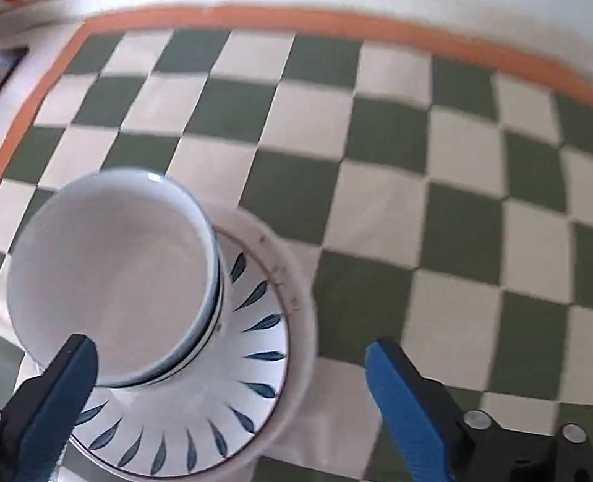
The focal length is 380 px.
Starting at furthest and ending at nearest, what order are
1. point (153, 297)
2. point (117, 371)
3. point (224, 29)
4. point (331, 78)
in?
point (224, 29) → point (331, 78) → point (153, 297) → point (117, 371)

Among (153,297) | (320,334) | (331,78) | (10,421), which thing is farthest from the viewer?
(331,78)

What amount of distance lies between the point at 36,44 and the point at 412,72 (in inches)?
21.55

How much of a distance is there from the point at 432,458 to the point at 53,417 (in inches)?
3.52

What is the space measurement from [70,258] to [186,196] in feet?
0.253

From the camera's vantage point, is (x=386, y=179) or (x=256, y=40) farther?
(x=256, y=40)

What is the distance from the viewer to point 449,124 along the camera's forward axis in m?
0.329

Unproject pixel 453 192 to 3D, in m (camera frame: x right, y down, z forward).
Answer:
(0.135, -0.040, 0.305)

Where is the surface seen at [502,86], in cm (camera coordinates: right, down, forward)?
(23.0, -16.2, 34.6)

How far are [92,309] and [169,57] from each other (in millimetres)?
323

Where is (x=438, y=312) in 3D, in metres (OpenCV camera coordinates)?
(0.108, 0.053, 0.270)

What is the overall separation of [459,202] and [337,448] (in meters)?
0.214

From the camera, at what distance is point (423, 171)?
0.313m

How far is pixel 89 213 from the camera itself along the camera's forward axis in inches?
7.41

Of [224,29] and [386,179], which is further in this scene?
[224,29]

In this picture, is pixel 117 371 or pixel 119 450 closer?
pixel 117 371

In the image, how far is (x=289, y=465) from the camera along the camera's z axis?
23.5cm

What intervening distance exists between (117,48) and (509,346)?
20.83 inches

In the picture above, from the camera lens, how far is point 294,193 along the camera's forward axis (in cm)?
31.1

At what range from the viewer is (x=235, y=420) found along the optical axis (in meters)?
0.222

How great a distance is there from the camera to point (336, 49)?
1.221 feet

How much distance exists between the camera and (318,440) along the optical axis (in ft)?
0.791

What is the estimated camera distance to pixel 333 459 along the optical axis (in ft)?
0.773
